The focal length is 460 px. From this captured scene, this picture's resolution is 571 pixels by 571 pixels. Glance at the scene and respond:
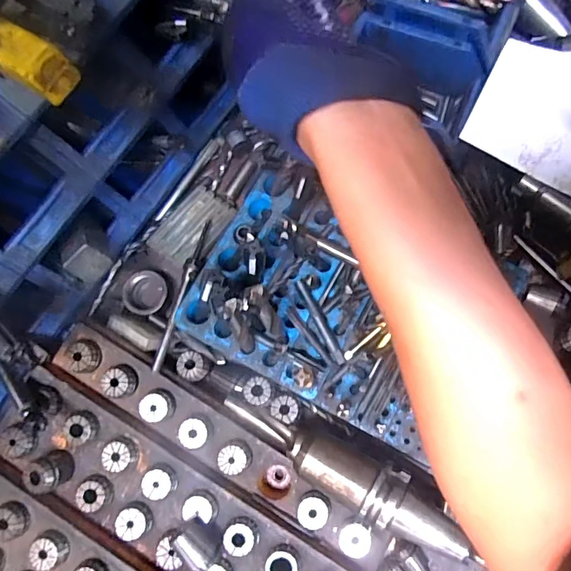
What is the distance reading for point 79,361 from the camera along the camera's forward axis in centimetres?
46.1

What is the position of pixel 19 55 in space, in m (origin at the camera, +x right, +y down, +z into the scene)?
(-0.158, -0.137, 0.304)

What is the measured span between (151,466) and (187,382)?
0.08m

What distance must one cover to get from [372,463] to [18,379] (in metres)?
0.34

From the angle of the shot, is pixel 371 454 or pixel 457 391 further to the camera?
pixel 371 454

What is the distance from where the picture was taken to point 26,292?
0.49 m

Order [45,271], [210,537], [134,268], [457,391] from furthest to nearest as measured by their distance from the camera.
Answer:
[134,268] → [45,271] → [210,537] → [457,391]

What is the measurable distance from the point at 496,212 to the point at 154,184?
383mm

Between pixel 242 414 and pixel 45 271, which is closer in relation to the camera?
pixel 242 414

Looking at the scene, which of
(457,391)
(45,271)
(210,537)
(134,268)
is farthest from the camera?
(134,268)

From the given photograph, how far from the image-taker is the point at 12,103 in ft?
1.13

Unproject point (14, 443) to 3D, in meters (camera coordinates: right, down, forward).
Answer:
(-0.248, 0.148, 0.443)

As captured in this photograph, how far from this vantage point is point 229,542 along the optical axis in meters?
0.40

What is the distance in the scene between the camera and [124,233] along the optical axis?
1.704 feet

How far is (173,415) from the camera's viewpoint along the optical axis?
1.491 ft

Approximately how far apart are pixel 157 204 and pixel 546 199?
1.389 feet

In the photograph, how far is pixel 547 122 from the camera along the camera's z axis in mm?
499

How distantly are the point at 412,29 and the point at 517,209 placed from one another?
0.722ft

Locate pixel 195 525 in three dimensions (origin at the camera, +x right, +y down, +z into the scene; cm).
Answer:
(-7.8, 21.3, 40.2)

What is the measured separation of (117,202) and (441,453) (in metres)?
0.42

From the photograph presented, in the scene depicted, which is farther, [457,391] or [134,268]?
[134,268]

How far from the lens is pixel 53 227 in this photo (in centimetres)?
43.2

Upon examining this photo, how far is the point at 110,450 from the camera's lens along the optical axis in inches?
16.91
